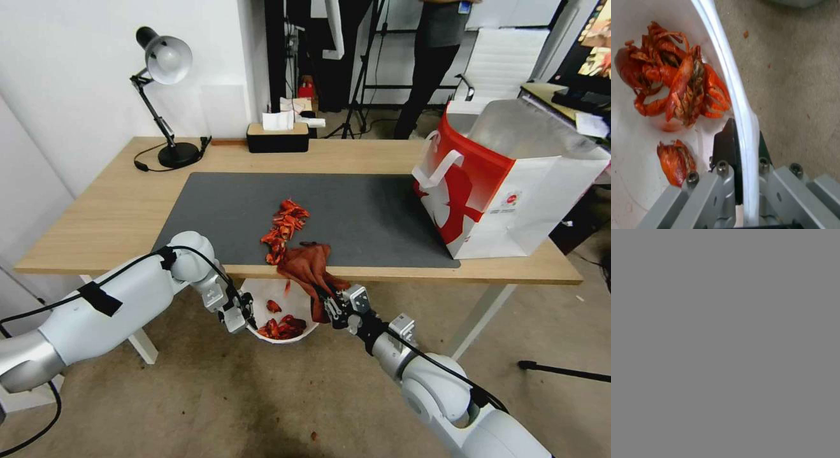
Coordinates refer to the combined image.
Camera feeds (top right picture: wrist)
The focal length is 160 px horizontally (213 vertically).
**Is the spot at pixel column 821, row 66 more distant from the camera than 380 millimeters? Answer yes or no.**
Yes

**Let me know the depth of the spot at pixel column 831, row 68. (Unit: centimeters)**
Approx. 60.1 centimeters

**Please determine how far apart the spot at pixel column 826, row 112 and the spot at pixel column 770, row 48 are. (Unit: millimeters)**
Approx. 295 millimeters

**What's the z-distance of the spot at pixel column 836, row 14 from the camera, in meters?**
Approx. 0.581 meters

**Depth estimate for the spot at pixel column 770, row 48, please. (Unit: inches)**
Approx. 26.1 inches

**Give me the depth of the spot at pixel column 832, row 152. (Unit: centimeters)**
Approx. 62.6 centimeters

